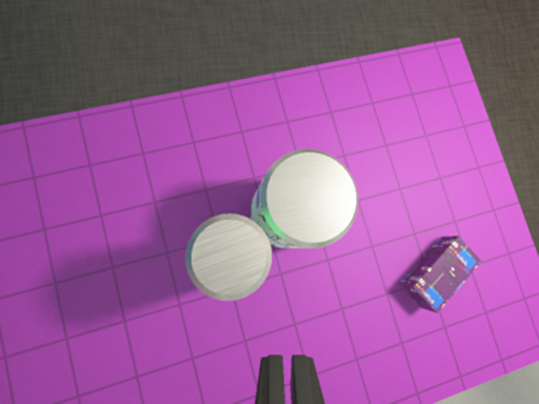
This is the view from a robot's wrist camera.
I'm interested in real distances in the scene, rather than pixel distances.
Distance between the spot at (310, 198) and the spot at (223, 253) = 3.0 inches
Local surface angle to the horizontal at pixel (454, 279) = 0°
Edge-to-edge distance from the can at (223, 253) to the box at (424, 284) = 6.2 inches
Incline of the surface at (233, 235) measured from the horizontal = 0°
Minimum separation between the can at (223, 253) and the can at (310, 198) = 0.3 inches
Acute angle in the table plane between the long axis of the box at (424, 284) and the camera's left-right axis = 43°
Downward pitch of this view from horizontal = 79°
